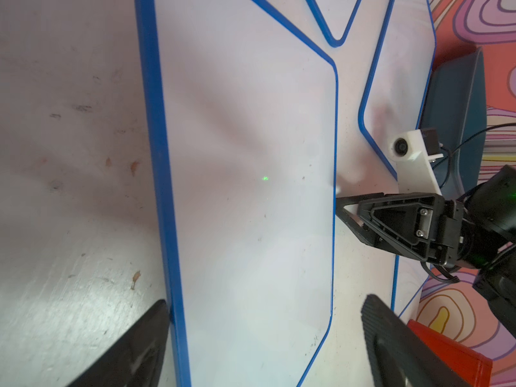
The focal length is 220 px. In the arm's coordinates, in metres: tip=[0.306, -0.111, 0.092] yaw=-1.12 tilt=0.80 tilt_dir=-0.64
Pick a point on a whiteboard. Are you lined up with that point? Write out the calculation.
Whiteboard: pixel (243, 148)
Where the gripper would land, going straight down: (185, 256)
Error right in the picture: about 0.049 m
Error up in the picture: about 0.072 m
Picture right, in the arm's axes = (cos(yaw), sin(yaw)) = (cos(-1.12), sin(-1.12)) = (0.436, -0.900)
Picture up, in the arm's axes = (-sin(yaw), cos(yaw)) = (0.900, 0.436)
Move = error right * picture right + error up * picture up = 0.049 * (0.436, -0.900) + 0.072 * (0.900, 0.436) = (0.086, -0.013) m
Goal = tip + move = (0.306, -0.111) + (0.086, -0.013) = (0.392, -0.124) m
Distance to move = sqrt(0.086^2 + (-0.013)^2) = 0.087 m
Lined up (within 0.02 m)? 0.087 >= 0.02, so no
